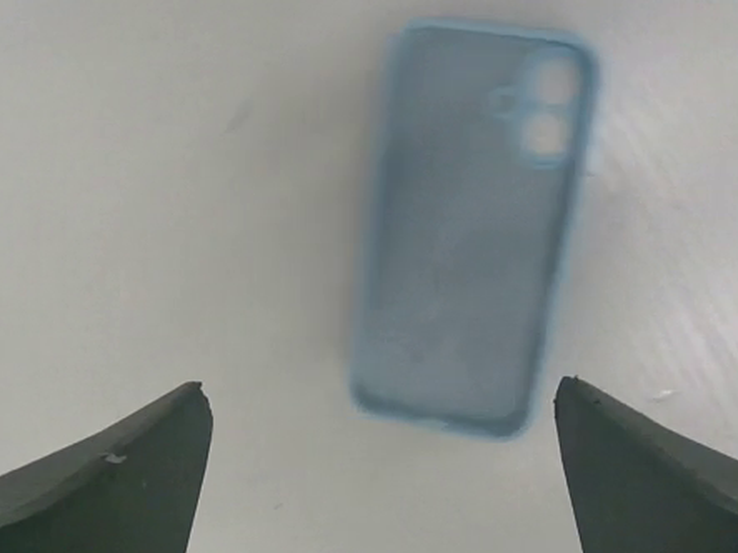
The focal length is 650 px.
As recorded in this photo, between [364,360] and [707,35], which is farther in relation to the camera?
[364,360]

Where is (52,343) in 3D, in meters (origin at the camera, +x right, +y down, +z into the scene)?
(-0.144, 0.031, 0.297)

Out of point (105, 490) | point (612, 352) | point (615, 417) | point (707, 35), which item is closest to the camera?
point (105, 490)

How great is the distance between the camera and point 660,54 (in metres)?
0.223

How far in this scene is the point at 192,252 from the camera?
0.274 m

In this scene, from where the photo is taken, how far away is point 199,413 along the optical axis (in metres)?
0.140

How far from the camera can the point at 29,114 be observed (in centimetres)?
27.6

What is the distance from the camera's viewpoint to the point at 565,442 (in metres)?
0.140

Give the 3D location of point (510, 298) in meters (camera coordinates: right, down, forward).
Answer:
(0.054, 0.009, 0.247)

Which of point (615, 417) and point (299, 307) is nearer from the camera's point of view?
point (615, 417)

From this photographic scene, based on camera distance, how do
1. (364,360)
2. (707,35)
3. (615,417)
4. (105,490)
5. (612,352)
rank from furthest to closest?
(364,360) > (612,352) > (707,35) > (615,417) > (105,490)

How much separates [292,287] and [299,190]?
0.128 ft

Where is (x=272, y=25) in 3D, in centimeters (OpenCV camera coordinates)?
(-3.6, -9.3, 24.9)

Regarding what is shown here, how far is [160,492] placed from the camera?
11.5 cm

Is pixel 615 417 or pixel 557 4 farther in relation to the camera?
pixel 557 4

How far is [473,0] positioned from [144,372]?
0.668 feet

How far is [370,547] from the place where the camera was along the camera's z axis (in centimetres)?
28.4

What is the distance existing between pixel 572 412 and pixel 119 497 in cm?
9.0

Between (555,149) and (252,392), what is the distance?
0.159 metres

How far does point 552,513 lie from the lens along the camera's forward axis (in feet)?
0.865

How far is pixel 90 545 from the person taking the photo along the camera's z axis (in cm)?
8.9

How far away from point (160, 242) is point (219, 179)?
1.51 inches

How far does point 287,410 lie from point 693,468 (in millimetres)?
209
